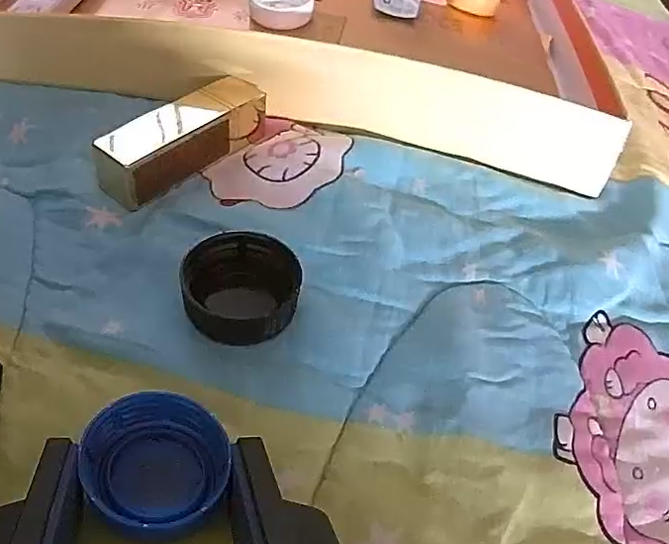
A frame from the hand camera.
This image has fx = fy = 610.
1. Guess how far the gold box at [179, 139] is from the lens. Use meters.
Roughly 0.180 m from the viewpoint.
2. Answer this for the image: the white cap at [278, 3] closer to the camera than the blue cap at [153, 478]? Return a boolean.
False
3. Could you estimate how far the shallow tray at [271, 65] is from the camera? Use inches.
It's 8.0 in away.
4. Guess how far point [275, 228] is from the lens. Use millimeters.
178 mm, roughly.
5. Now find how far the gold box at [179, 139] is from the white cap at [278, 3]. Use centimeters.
About 11.3 cm apart.
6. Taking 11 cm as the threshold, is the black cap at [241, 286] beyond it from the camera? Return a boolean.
True
